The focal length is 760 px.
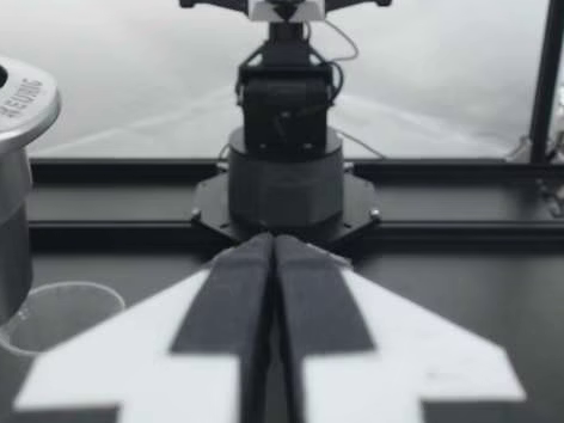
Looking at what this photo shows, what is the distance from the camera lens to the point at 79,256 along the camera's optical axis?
0.764m

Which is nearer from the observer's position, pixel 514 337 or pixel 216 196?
pixel 514 337

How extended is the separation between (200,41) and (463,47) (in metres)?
0.334

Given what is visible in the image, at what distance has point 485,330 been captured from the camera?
2.154 feet

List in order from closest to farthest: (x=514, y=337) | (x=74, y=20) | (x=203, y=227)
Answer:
(x=514, y=337), (x=203, y=227), (x=74, y=20)

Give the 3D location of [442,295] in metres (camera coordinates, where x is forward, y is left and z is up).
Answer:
(0.703, -0.148, -0.078)

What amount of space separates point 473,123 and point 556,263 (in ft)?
1.003

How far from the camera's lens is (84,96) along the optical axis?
0.996m

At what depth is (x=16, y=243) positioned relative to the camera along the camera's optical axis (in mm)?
344

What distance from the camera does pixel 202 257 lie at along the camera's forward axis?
760mm

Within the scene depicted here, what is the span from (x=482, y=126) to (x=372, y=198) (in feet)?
0.875

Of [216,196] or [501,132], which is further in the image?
[501,132]

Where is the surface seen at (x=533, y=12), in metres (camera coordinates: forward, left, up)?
(0.939, -0.311, 0.247)

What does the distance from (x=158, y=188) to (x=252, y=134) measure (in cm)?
18.9

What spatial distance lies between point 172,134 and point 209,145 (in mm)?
50

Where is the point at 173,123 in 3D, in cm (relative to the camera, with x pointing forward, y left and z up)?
(100.3, 14.2, 11.5)

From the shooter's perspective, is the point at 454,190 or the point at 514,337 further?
the point at 454,190

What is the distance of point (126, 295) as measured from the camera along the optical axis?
2.302 ft

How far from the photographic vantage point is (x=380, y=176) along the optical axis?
935mm

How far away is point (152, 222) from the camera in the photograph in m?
0.788

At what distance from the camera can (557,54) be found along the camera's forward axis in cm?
92.6

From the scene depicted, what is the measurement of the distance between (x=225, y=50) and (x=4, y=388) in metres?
0.527

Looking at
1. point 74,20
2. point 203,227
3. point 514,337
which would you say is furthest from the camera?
point 74,20
